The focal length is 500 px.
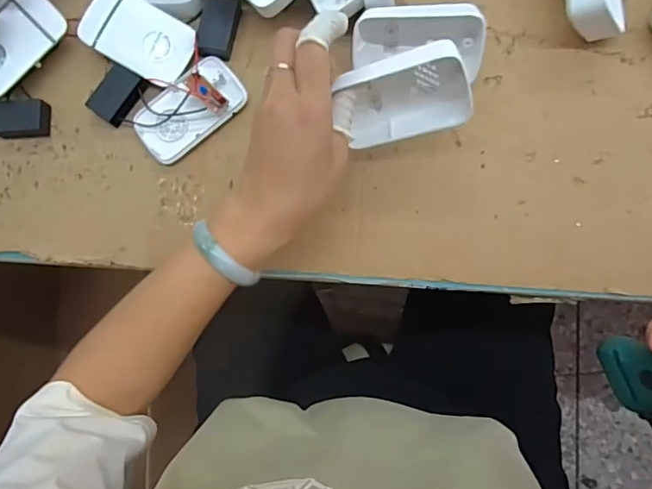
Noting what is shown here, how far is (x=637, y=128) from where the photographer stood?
1.333 feet

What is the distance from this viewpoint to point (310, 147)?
1.034 ft

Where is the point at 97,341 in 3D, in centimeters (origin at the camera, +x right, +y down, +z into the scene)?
(-16.1, 6.8, 34.1)

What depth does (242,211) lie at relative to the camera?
13.37 inches

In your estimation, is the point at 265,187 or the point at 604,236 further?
the point at 604,236

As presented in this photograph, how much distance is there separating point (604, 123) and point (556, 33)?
0.272 ft

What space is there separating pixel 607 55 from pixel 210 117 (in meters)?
0.324

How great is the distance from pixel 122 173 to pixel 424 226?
0.866 feet

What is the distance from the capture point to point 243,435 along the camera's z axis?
34.8cm

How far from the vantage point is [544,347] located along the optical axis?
57.3 centimetres

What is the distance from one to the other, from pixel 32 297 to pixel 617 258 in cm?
111.7

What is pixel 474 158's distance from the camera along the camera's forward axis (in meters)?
0.413

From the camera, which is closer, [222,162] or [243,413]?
[243,413]

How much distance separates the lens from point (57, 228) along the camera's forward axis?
1.399 feet

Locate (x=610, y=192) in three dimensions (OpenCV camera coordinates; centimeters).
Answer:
(21.8, -4.0, 40.2)

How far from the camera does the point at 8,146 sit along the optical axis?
0.437 metres

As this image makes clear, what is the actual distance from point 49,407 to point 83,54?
304mm

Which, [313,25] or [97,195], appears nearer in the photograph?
[313,25]

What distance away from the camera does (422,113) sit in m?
0.389

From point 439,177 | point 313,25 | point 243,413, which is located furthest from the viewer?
point 439,177

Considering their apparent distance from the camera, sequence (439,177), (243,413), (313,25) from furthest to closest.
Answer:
1. (439,177)
2. (243,413)
3. (313,25)

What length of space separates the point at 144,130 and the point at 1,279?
795 mm

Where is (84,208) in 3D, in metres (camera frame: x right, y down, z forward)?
(-0.212, -0.032, 0.426)
